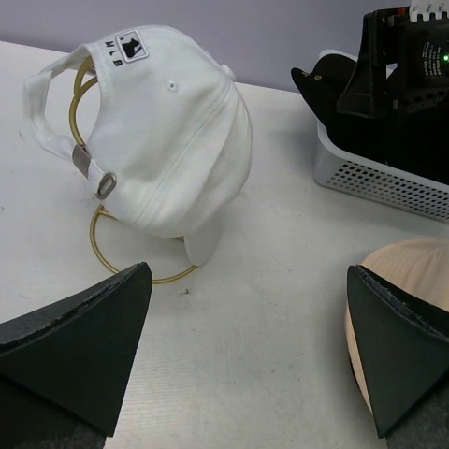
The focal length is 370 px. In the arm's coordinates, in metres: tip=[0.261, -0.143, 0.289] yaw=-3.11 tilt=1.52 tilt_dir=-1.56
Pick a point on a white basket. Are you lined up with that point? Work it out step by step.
White basket: at (340, 170)
Going straight down, the gripper lands at: (172, 401)
Offset right in the picture ~ 0.187 m
Offset up in the picture ~ 0.310 m
Picture right, in the arm's axes = (cos(yaw), sin(yaw)) = (cos(-3.11), sin(-3.11)) = (-1.000, -0.032)
Picture up, in the arm's axes = (-sin(yaw), cos(yaw)) = (0.032, -1.000)
Move = offset right * picture right + offset up * picture up = 0.187 * (-1.000, -0.032) + 0.310 * (0.032, -1.000) = (-0.177, -0.316) m
Target = tip + move = (0.261, -0.143) + (-0.177, -0.316) = (0.084, -0.459) m
Length of the move = sqrt((-0.177)**2 + (-0.316)**2) = 0.362 m
Lined up (within 0.02 m)? 0.362 >= 0.02, so no
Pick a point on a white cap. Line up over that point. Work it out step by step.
White cap: at (169, 140)
Going straight down, the gripper lands at: (172, 401)
Offset right in the picture ~ -0.046 m
Offset up in the picture ~ 0.131 m
Picture right, in the arm's axes = (cos(yaw), sin(yaw)) = (cos(-3.11), sin(-3.11)) = (-1.000, -0.032)
Picture up, in the arm's axes = (-sin(yaw), cos(yaw)) = (0.032, -1.000)
Move = offset right * picture right + offset up * picture up = -0.046 * (-1.000, -0.032) + 0.131 * (0.032, -1.000) = (0.050, -0.130) m
Target = tip + move = (0.261, -0.143) + (0.050, -0.130) = (0.311, -0.273) m
Length of the move = sqrt(0.050**2 + (-0.130)**2) = 0.139 m
Lined up before the move (within 0.02 m)? 0.139 >= 0.02, so no
